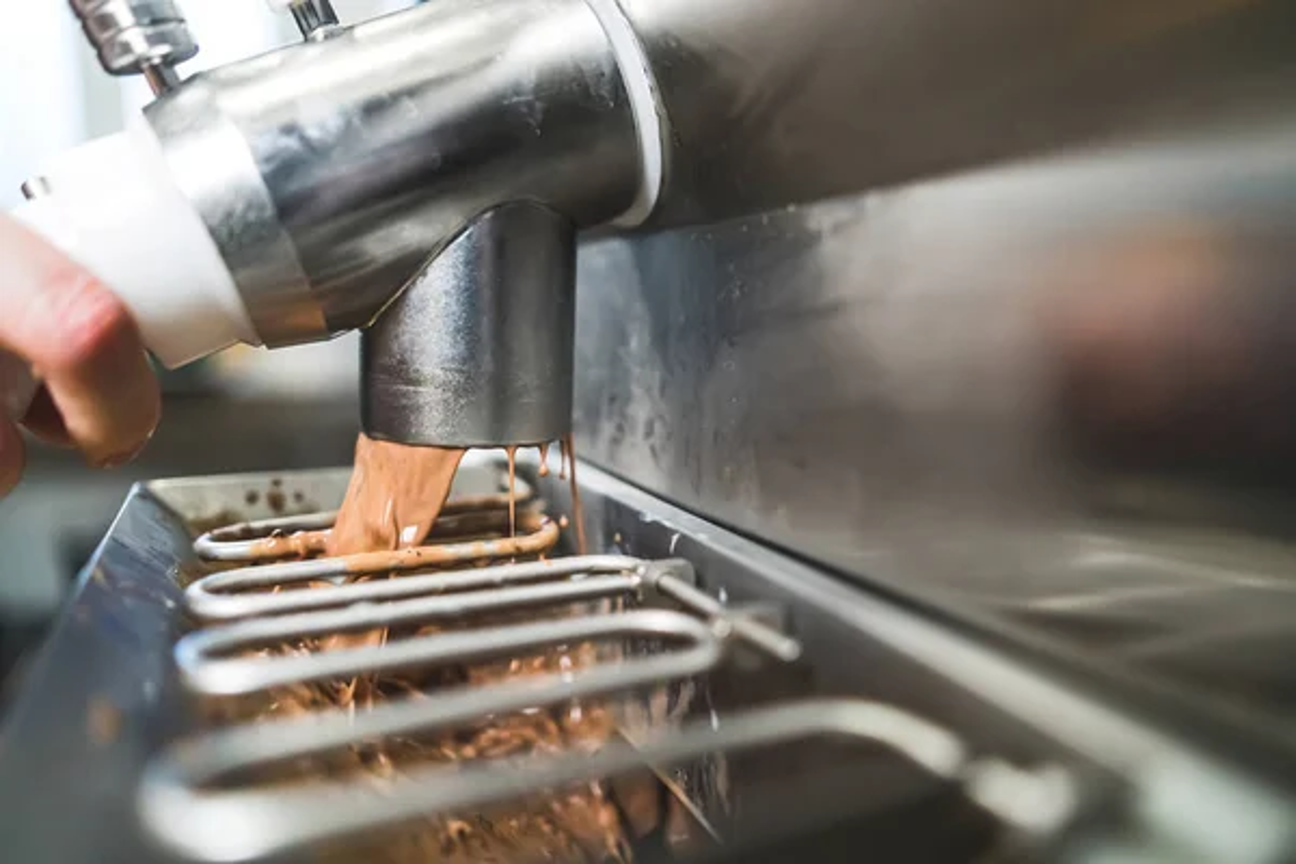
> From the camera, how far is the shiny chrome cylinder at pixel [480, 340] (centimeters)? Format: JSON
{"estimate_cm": 41.0}
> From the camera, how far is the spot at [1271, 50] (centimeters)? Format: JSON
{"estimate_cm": 31.1}
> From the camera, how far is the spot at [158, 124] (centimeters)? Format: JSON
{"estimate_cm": 38.7}
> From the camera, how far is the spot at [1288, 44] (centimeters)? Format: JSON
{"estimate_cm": 30.9}
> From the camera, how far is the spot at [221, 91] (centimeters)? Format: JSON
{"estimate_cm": 39.0}
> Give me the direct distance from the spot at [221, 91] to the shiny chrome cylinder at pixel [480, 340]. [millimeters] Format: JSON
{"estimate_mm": 93}
